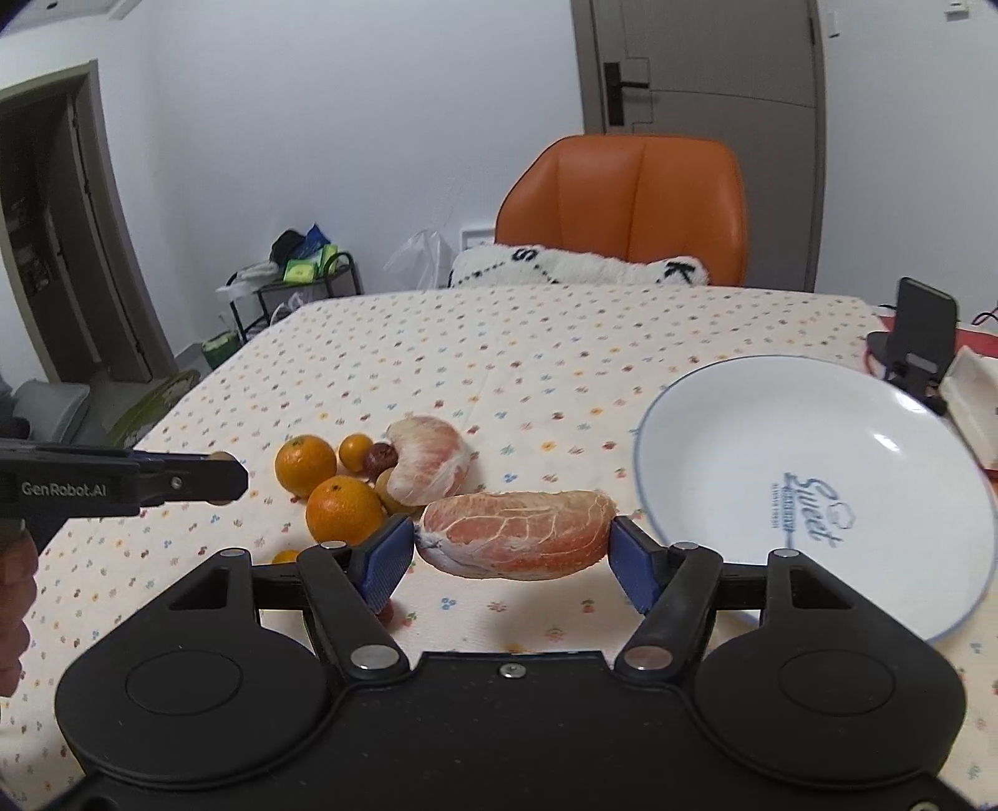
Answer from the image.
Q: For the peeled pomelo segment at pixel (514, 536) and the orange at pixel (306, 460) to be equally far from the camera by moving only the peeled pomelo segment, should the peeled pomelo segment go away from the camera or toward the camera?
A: Away from the camera.
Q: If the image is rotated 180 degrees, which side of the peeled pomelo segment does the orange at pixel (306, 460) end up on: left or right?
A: Right.
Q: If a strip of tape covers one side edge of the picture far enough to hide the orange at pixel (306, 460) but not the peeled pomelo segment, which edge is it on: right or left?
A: Left.
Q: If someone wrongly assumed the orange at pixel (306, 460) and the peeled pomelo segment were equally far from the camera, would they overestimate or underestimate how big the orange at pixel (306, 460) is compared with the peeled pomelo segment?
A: Underestimate.
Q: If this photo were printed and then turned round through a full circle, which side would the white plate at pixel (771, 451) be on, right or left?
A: Right.
